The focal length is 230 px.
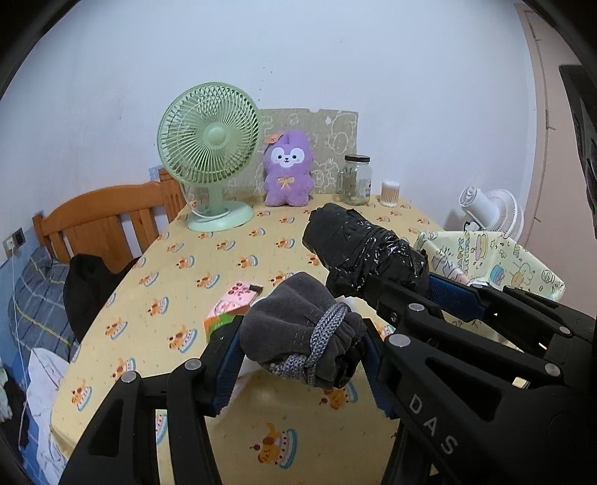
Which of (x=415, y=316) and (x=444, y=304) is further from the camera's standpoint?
(x=444, y=304)

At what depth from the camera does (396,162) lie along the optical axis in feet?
2.266

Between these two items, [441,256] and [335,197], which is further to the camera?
[335,197]

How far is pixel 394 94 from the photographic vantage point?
22.13 inches

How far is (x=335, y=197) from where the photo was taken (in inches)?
27.07

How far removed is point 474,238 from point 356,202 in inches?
16.15

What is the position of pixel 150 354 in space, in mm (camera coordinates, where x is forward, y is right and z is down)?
(212, -177, 110)

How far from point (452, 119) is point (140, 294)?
106.1 centimetres

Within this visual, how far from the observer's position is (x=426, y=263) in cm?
12.2

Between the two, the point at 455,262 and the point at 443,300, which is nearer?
the point at 443,300

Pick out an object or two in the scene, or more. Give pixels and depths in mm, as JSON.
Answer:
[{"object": "grey pouch", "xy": [299, 336], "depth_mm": 94}]

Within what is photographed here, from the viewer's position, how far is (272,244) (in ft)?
1.424

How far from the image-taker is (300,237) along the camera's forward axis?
1.511 feet

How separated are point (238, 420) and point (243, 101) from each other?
0.508 m

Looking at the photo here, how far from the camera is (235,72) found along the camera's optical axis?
48.8 centimetres

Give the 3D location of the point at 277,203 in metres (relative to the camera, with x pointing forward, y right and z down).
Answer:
(0.620, -0.065, -0.160)

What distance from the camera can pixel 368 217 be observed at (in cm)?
55.2

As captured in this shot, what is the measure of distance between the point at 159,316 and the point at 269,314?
9.68 inches
